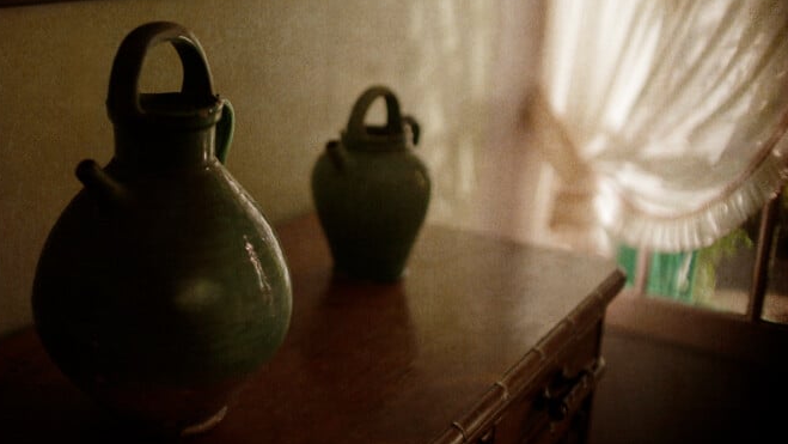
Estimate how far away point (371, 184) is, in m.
1.309
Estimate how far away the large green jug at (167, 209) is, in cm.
84.7
